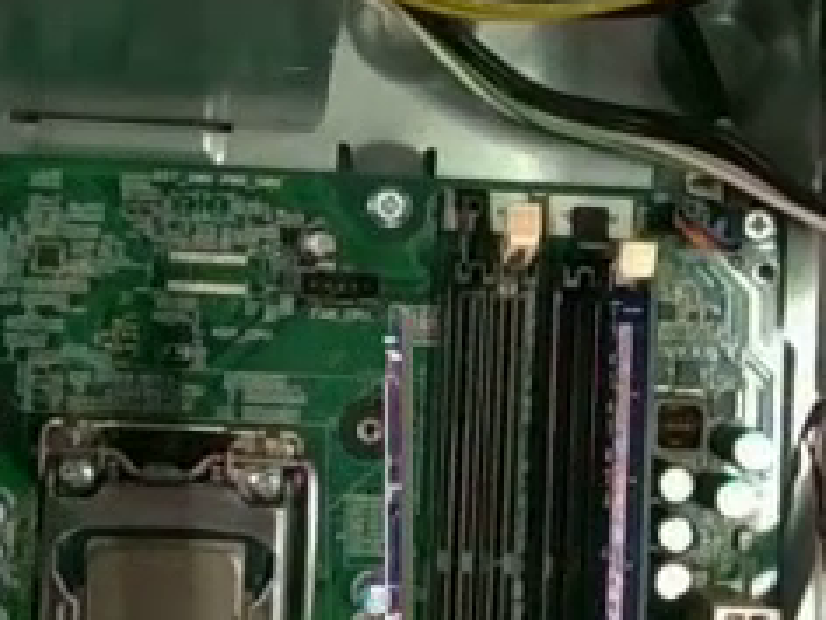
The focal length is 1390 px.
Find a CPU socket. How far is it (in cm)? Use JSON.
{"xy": [169, 583], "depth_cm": 25.9}
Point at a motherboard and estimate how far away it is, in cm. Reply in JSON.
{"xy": [15, 495], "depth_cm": 26.5}
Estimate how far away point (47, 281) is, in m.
0.269
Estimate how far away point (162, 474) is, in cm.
26.3
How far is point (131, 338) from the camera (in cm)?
26.8
